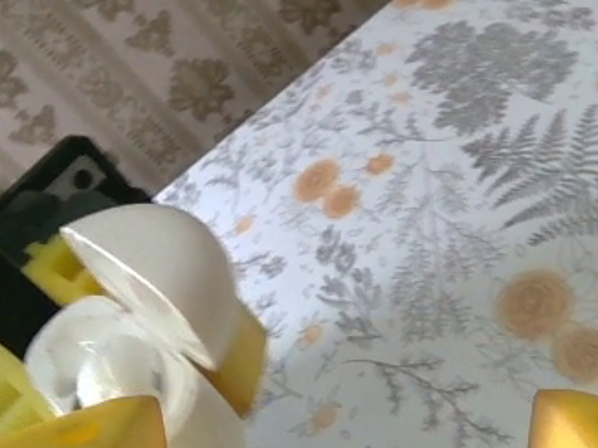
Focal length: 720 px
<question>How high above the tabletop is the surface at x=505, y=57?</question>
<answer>0.0 in.</answer>
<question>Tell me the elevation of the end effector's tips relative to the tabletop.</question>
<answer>9.4 in.</answer>
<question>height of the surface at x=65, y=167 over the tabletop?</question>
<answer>9.3 in.</answer>
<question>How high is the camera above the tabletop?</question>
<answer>12.4 in.</answer>
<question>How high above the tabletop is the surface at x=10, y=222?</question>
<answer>9.6 in.</answer>
